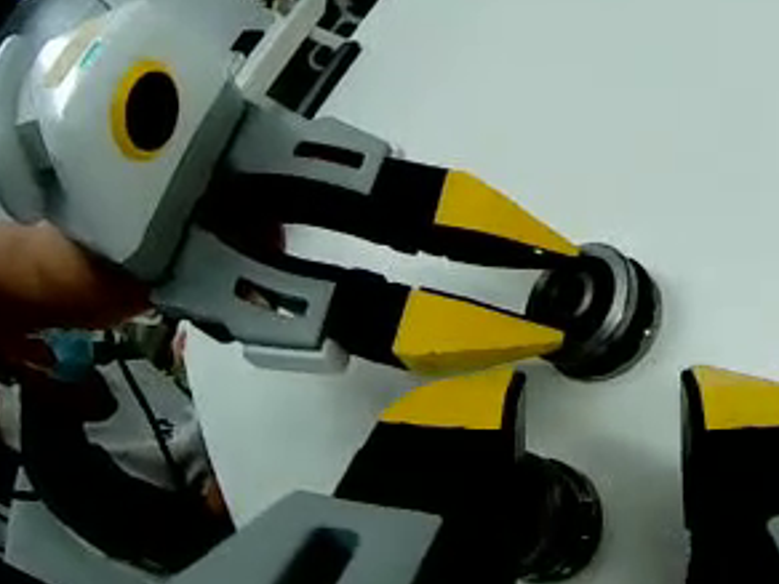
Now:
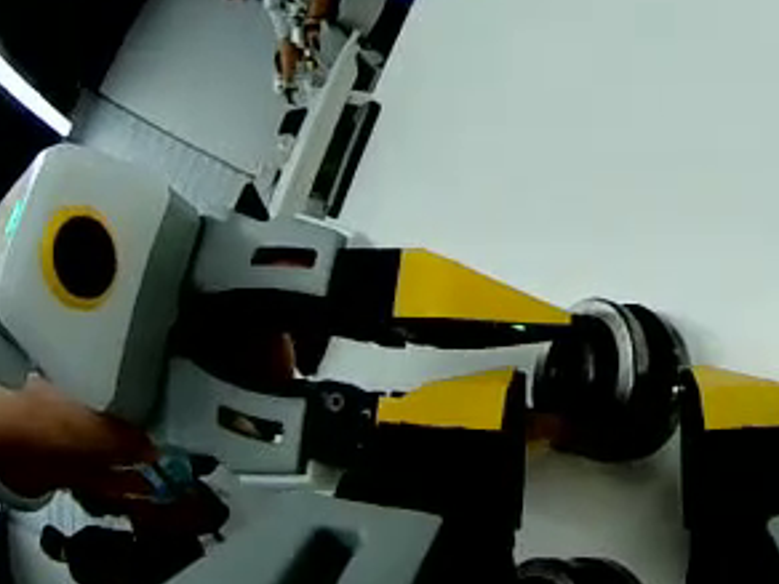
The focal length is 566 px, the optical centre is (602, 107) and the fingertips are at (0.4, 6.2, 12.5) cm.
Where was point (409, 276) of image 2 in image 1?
[452, 192]
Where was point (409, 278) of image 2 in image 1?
[452, 194]
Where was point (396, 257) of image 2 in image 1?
[441, 174]
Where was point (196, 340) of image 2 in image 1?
[217, 213]
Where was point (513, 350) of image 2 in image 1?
[517, 273]
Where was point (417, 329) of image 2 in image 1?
[447, 238]
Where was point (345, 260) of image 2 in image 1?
[389, 167]
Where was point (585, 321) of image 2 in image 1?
[591, 259]
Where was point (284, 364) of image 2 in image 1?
[280, 256]
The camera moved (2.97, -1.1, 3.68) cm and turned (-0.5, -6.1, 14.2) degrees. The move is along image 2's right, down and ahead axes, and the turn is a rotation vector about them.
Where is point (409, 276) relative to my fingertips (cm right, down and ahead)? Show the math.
Match in image 1: (452, 192)
Lens distortion: too large to triangulate
Estimated depth ≈ 13.8 cm
Right of the camera ≈ -5.1 cm
Down from the camera ≈ 4.4 cm
From the fingertips = (right, down, depth) - fingertips = (-5.1, 4.4, 13.8) - (0.4, 6.2, 12.5) = (-5.5, -1.8, 1.3) cm
Would the fingertips close on that exact spot? no
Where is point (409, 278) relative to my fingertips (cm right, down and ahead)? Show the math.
Match in image 1: (452, 194)
Lens distortion: noticeable, but triangulation still works here
With the camera's turn undone = (452, 194) rotated by (0.5, 6.1, -14.2) degrees = (539, 213)
Disparity in x = 539 - 409 = 130 px
Pixels from centre = 539 - 602 = -63 px
Depth = (focal length × move right - pixels from centre × move ahead) / disparity = (566 × 2.97 - (-63) × 3.68) / 130 = (1681.02 - (-231.84)) / 130 = 1912.86 / 130 = 14.7 cm
Right of the camera ≈ -5.4 cm
Down from the camera ≈ 4.8 cm
From the fingertips = (right, down, depth) - fingertips = (-5.4, 4.8, 14.7) - (0.4, 6.2, 12.5) = (-5.8, -1.4, 2.2) cm
Would the fingertips close on that exact spot? no
